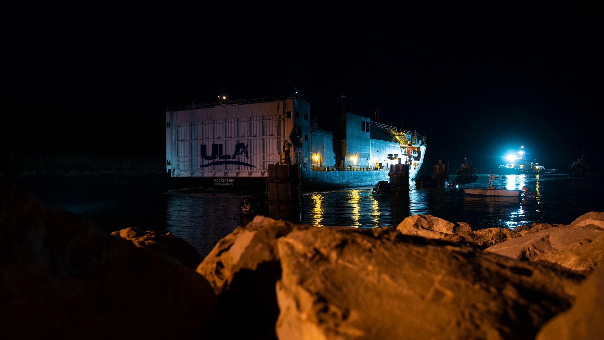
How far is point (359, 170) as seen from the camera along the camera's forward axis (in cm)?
4266

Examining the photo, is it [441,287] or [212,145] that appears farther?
[212,145]

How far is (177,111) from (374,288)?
116 ft

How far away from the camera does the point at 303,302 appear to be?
82.7 inches

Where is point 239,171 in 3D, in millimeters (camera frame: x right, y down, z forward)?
(-5412, 156, 31656)

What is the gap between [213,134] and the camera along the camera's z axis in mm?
33000

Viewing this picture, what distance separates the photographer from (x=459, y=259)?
7.70ft

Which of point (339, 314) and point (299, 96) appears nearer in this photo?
point (339, 314)

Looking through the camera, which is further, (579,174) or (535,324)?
(579,174)

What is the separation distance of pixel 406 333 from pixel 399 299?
0.21 m

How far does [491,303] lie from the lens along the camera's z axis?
6.41 ft

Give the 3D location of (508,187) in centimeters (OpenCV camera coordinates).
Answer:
(2168, 187, 3850)

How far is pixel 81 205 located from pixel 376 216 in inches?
648

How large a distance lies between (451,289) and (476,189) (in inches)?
1166

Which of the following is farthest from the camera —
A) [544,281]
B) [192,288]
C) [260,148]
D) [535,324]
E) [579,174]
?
[579,174]

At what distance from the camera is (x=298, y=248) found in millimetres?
2609

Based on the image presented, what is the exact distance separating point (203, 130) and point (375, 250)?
3266 cm

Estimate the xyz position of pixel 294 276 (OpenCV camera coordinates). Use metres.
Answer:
(-0.05, 0.68, 2.32)

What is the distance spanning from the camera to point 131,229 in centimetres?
537

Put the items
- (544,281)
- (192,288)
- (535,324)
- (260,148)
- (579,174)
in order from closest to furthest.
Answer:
(535,324) < (544,281) < (192,288) < (260,148) < (579,174)

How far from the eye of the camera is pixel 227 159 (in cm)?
3228

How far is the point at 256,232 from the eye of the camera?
9.91 ft

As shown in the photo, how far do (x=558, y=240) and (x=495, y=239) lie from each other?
214 cm
